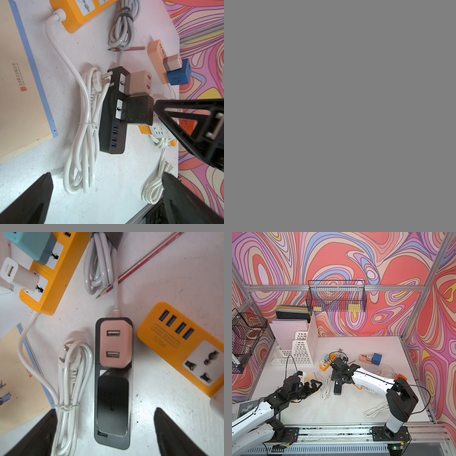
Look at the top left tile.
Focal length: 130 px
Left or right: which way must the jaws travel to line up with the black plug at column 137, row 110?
Right.
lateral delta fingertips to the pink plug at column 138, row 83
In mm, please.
Right by 61 millimetres.
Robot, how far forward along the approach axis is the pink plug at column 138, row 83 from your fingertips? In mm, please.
Approx. 168 millimetres.
